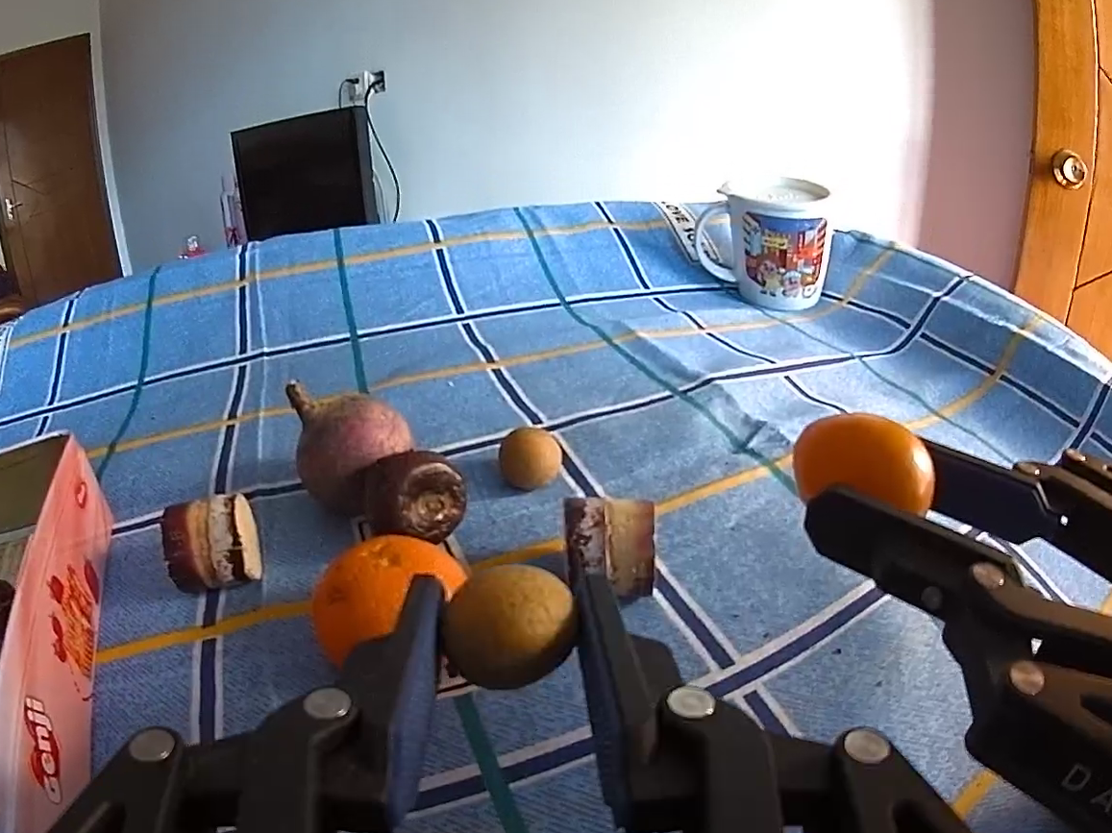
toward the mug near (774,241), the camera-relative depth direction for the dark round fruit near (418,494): farther
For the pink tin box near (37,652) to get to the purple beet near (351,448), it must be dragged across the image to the right.
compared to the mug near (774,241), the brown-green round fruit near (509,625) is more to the left in this shot.
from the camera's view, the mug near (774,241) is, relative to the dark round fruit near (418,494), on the right.
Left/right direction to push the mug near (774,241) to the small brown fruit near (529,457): left.
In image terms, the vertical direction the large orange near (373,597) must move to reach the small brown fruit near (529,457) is up.
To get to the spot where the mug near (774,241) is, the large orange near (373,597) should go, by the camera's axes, 24.0 cm right, 19.7 cm up and 24.9 cm forward.
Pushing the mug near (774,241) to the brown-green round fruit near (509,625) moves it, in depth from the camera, closer
